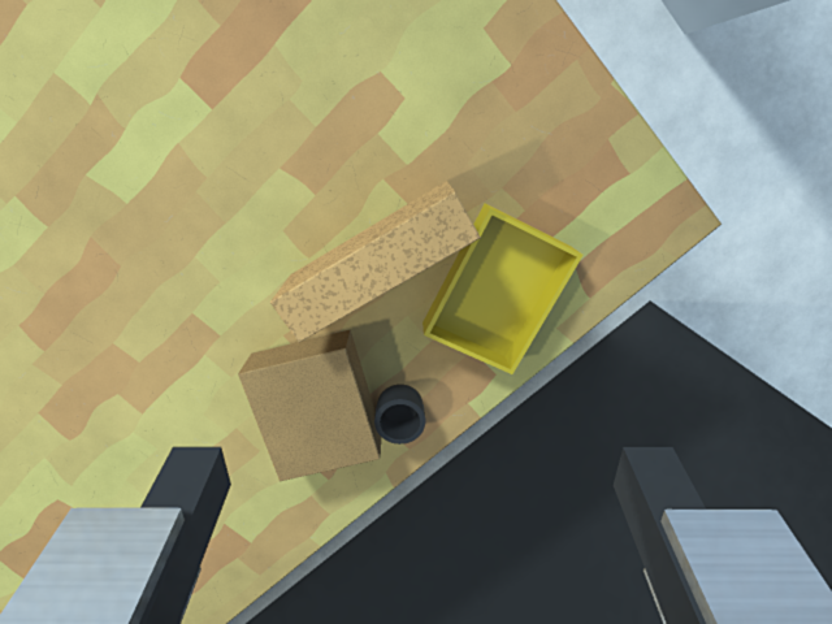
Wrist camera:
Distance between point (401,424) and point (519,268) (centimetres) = 15.2
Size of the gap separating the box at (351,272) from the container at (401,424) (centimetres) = 8.1
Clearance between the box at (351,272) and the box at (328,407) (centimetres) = 2.1
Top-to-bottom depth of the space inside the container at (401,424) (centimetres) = 2.4
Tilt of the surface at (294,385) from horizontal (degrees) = 0
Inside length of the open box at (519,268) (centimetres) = 9.2
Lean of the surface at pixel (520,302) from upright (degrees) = 90
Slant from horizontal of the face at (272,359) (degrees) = 89
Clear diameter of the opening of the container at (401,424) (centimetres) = 3.0
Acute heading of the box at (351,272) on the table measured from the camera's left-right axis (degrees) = 31
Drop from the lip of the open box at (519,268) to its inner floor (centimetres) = 2.3
